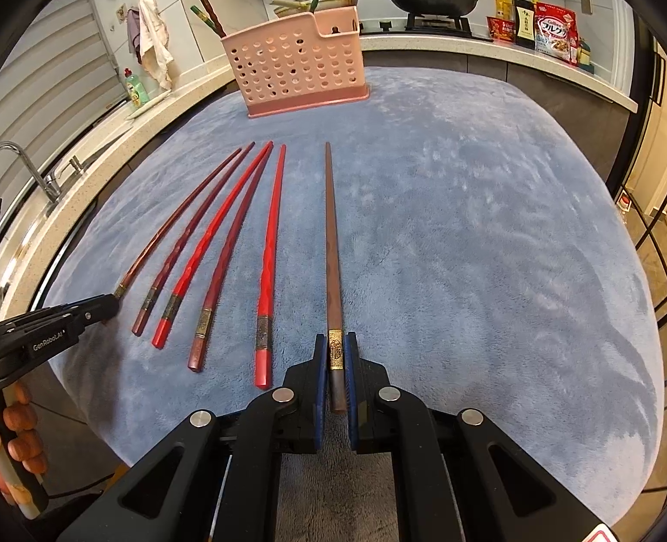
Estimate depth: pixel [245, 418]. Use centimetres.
6.2 centimetres.

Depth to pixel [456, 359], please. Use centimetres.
11.5 centimetres.

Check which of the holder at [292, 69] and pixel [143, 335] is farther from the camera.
The holder at [292, 69].

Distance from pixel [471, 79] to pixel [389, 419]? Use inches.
21.7 inches.

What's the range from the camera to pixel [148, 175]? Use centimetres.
32.2 centimetres.

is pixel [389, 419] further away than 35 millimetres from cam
Yep.

